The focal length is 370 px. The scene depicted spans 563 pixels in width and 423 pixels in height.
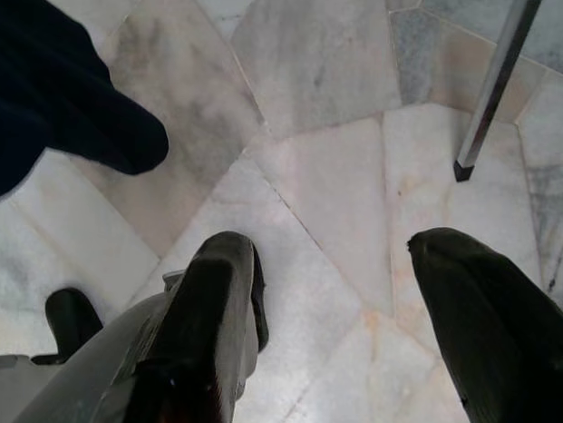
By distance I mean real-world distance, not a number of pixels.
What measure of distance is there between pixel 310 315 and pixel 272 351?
87mm

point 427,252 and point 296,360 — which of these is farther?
point 296,360

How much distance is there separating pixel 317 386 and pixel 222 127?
459 mm

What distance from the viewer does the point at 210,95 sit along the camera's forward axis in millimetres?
625

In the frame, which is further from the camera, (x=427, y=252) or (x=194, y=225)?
(x=194, y=225)

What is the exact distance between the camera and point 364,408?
60.0 centimetres

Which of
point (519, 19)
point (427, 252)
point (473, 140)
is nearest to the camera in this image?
point (427, 252)

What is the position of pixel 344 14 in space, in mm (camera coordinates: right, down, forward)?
(111, -341, 629)

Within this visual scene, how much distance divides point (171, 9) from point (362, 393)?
0.73 metres

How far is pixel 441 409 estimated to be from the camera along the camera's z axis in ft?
1.96

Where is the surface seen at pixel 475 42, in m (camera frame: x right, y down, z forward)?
(0.334, -0.292, 0.623)

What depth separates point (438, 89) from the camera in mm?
621

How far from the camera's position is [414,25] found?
0.63 meters

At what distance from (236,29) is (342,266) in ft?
1.46

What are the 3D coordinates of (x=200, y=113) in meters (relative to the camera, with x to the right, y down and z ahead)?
(-0.138, -0.167, 0.624)

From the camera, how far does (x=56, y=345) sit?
579 millimetres

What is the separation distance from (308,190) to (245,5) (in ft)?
1.12

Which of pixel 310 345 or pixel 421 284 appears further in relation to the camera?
pixel 310 345

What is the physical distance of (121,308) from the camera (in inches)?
23.91

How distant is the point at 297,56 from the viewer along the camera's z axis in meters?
0.63

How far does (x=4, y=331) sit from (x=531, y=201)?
907 millimetres

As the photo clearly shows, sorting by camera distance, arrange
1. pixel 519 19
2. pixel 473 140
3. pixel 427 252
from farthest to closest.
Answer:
pixel 473 140, pixel 519 19, pixel 427 252

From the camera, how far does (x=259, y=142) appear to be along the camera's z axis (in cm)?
62.1
